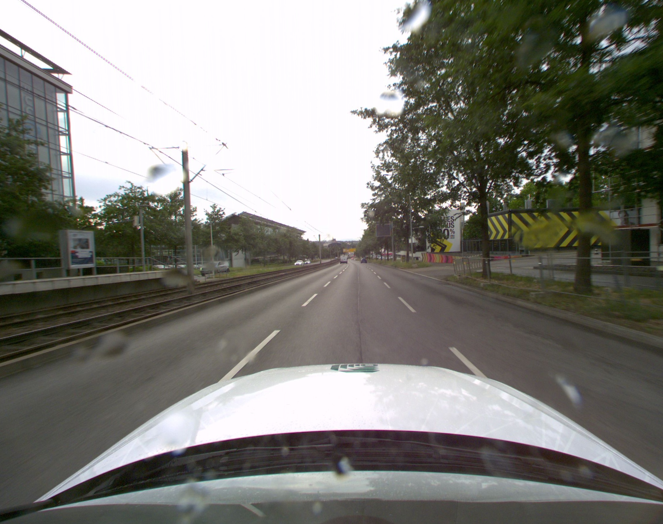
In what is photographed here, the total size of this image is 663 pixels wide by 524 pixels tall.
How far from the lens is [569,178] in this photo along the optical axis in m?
9.29

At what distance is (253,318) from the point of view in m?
7.54

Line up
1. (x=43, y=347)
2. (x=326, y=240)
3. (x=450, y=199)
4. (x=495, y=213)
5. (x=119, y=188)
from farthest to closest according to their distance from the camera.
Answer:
(x=326, y=240) → (x=495, y=213) → (x=119, y=188) → (x=450, y=199) → (x=43, y=347)

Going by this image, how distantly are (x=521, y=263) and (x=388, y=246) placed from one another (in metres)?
33.4

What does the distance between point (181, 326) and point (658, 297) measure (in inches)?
431

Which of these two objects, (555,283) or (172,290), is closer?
(555,283)

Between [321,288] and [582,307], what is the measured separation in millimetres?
9884

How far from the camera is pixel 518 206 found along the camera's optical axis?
55.5m

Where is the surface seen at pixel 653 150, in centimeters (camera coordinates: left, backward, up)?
(-676, -554, 230)

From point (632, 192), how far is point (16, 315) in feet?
70.1

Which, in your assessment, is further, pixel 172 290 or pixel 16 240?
pixel 16 240

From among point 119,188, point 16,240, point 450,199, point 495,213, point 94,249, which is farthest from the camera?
point 495,213

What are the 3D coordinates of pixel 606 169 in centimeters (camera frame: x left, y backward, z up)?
(-1072, -1041, 354)

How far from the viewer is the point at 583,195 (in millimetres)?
7793

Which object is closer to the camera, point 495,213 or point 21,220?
point 21,220

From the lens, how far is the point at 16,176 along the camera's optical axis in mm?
20540

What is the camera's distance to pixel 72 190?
129 ft

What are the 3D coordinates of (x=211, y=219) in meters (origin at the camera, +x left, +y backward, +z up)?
(20.92, -52.21, 7.46)

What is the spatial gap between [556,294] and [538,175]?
205 inches

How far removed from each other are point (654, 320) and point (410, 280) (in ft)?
41.6

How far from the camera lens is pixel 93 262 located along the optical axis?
16112mm

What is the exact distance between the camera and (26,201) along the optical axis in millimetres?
21332

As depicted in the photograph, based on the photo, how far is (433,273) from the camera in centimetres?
2190
